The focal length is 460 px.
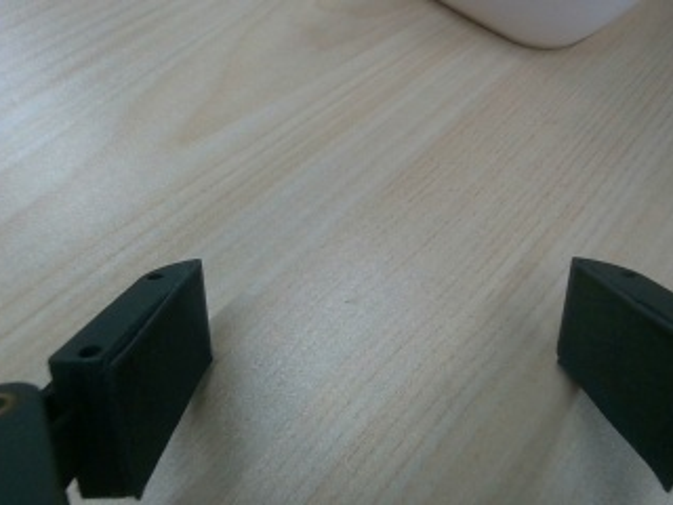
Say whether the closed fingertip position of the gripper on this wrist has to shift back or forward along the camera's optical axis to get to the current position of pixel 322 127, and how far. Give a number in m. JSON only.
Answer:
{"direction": "forward", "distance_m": 0.025}

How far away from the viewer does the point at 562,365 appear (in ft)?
0.331

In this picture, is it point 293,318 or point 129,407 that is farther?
point 293,318

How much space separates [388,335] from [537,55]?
0.114 meters

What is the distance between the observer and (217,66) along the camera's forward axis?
0.500ft

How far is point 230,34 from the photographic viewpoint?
0.160m

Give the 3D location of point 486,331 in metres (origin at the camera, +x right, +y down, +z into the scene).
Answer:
(0.035, 0.019, 0.106)

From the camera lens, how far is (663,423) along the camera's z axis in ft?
0.211

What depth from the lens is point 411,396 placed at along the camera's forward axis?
0.326ft

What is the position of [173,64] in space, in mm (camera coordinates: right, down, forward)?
(-54, -63, 153)

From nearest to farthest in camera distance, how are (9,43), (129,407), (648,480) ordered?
(129,407)
(648,480)
(9,43)

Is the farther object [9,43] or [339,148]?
[9,43]

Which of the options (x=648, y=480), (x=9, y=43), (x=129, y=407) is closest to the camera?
(x=129, y=407)

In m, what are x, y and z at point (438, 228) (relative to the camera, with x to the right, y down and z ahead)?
(0.027, -0.006, 0.120)

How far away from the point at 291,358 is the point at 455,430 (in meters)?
0.039

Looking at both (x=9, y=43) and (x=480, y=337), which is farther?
(x=9, y=43)

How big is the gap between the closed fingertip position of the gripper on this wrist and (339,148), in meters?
0.045

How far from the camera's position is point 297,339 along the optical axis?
0.106 metres

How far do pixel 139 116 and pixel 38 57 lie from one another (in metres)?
0.048

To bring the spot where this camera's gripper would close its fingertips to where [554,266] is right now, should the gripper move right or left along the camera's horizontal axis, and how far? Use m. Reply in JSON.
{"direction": "right", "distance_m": 0.043}

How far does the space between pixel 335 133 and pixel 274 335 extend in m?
0.064

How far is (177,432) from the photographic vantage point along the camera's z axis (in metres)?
0.097

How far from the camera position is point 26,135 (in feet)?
0.453

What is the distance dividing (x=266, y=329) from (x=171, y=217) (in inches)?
1.65

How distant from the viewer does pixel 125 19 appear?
6.48 inches

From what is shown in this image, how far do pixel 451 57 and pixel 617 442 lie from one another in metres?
0.123

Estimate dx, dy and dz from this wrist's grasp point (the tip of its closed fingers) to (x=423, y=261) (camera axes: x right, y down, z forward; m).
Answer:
(0.009, -0.005, 0.002)
